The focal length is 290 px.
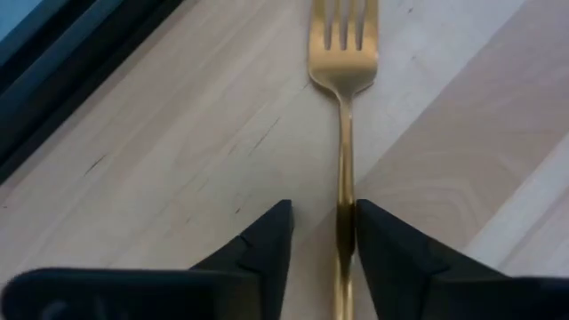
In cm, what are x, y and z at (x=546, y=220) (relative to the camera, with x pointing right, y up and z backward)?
(8.9, -2.0, -9.7)

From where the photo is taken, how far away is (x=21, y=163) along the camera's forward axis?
3.81 inches

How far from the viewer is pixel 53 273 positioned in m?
0.035

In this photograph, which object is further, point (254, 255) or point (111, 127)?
point (111, 127)

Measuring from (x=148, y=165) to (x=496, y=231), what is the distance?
0.396ft

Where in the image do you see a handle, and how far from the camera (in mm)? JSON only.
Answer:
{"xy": [345, 178], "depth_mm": 97}

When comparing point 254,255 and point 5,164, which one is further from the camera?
point 5,164

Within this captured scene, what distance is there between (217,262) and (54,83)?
8.6cm

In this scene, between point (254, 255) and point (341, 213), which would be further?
point (341, 213)

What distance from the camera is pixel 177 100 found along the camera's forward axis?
0.098 meters

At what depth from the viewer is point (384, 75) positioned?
0.099 metres

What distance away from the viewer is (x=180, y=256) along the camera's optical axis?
9.6 cm

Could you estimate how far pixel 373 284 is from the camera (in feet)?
0.276

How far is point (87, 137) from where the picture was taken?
97 mm

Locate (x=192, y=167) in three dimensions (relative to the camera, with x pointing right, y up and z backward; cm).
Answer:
(-3.2, -0.2, -9.7)

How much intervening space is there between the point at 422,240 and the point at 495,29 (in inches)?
3.23

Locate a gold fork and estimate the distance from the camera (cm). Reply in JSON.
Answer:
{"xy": [343, 53], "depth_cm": 9.7}

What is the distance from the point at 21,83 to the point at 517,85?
16.7 centimetres

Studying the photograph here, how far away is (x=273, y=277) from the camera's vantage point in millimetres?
70
